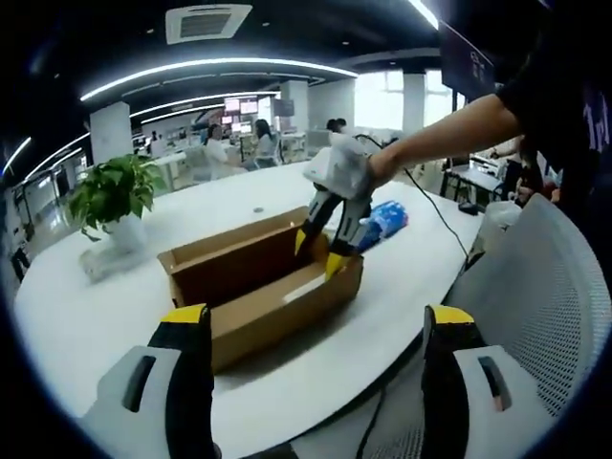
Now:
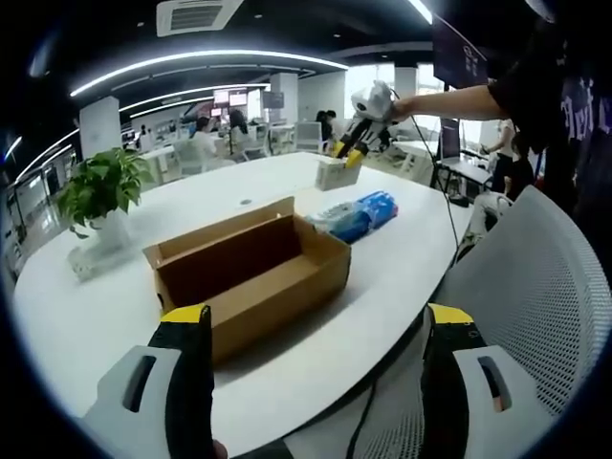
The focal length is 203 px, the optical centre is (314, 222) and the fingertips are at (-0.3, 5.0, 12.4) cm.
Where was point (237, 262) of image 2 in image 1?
[251, 269]
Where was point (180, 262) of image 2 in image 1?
[194, 268]
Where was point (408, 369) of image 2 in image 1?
[416, 374]
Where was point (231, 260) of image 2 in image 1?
[246, 267]
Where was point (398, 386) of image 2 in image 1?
[406, 390]
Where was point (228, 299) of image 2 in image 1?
[240, 305]
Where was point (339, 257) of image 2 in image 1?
[352, 267]
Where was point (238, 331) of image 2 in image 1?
[249, 336]
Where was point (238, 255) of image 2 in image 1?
[252, 263]
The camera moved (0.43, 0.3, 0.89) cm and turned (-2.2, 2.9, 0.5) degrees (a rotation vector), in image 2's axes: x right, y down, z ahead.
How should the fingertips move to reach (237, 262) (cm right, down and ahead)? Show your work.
In image 1: (251, 269)
Lens distortion: small
Corrected for the turn = (251, 269) rotated by (2.2, -2.9, -0.5) degrees = (241, 262)
Disparity in x = 241 - 237 = 4 px, too small to triangulate
Depth by eye ≈ 35.0 cm
Right of the camera ≈ -14.2 cm
Down from the camera ≈ 7.4 cm
Offset = (right, down, depth) - fingertips = (-14.2, 7.4, 35.0) - (-0.3, 5.0, 12.4) = (-13.9, 2.4, 22.6) cm
Between the fingers? no
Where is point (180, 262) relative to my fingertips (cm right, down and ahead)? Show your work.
In image 1: (194, 268)
Lens distortion: too large to triangulate
Depth by eye ≈ 27.4 cm
Right of the camera ≈ -22.0 cm
Down from the camera ≈ 6.5 cm
Offset = (right, down, depth) - fingertips = (-22.0, 6.5, 27.4) - (-0.3, 5.0, 12.4) = (-21.7, 1.5, 15.0) cm
Between the fingers? no
